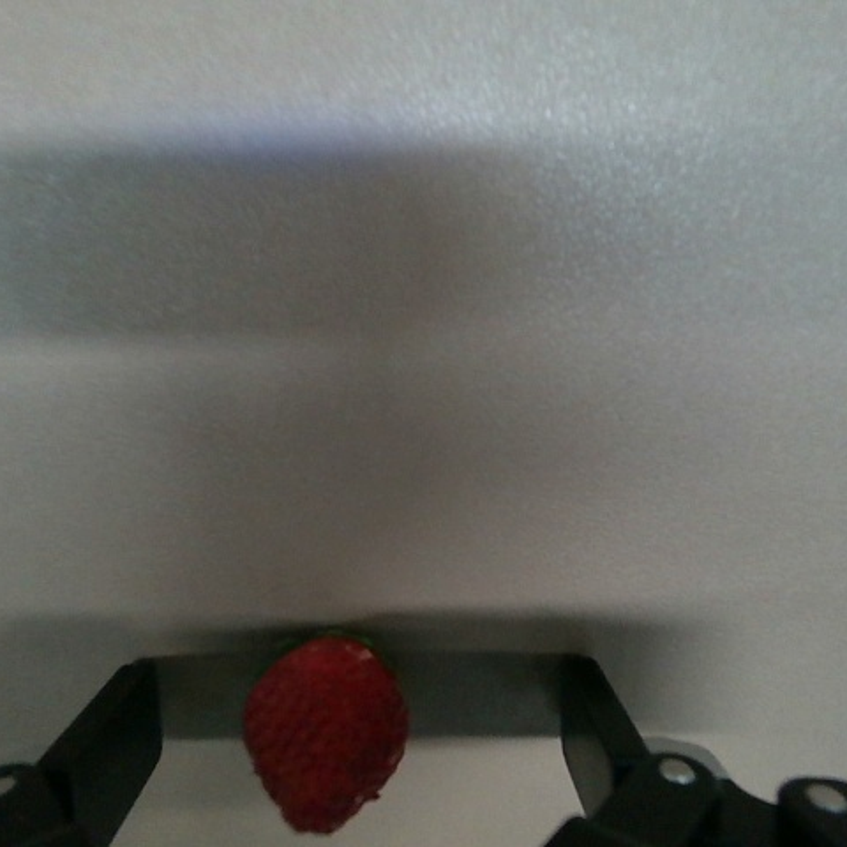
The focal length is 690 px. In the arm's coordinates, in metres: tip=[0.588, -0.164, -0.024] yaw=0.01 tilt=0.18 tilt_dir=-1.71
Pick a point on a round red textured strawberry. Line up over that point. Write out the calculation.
Round red textured strawberry: pixel (325, 710)
Where the gripper would land: (361, 674)
Offset right in the picture ~ -0.003 m
Offset up in the picture ~ 0.020 m (measured in the arm's xy plane; from this camera angle, the point appears below the landing spot)
Picture right, in the arm's axes = (cos(yaw), sin(yaw)) = (cos(0.01), sin(0.01)) = (1.000, 0.010)
Picture up, in the arm's axes = (-sin(yaw), cos(yaw)) = (-0.010, 1.000)
Move = offset right * picture right + offset up * picture up = -0.003 * (1.000, 0.010) + 0.020 * (-0.010, 1.000) = (-0.003, 0.020) m
New position = tip + move = (0.588, -0.164) + (-0.003, 0.020) = (0.585, -0.144) m
Length of the move = sqrt((-0.003)**2 + 0.020**2) = 0.02022 m
Lined up already (within 0.02 m)? 0.02022 >= 0.02, so no
